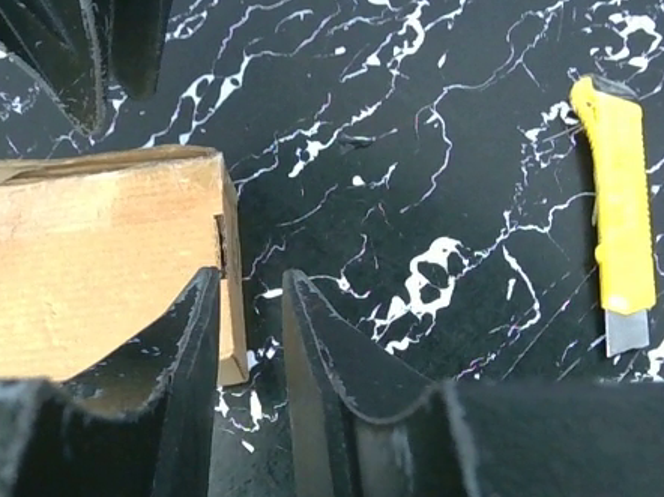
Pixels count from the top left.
Operator: Is the strip of image to the left of the blade narrower than the strip to its right?
Robot: no
Operator: In a top-bottom mirrored copy of this photo, which side shows the blade, right or left?
Robot: right
Operator: Suppose someone pokes the box near (2, 268) so it slides left in the picture; does it go away from the centre or toward the centre of the frame?
Robot: away from the centre
